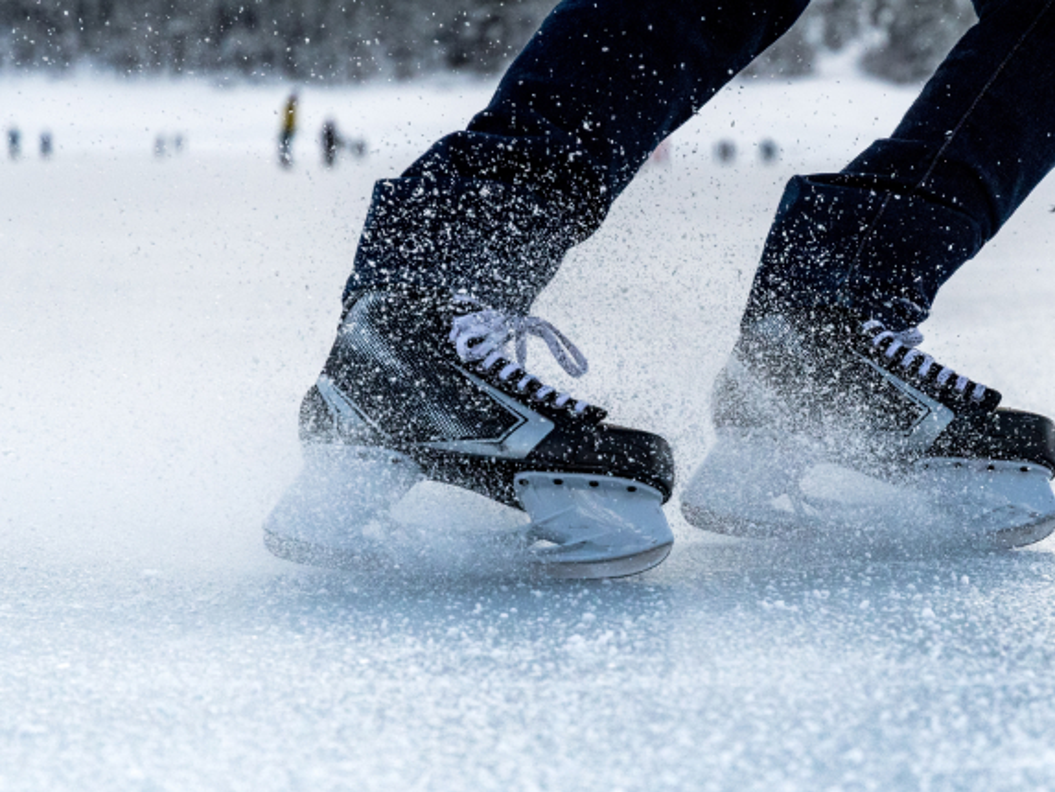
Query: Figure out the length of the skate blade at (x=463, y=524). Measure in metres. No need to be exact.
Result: Around 0.3 meters.
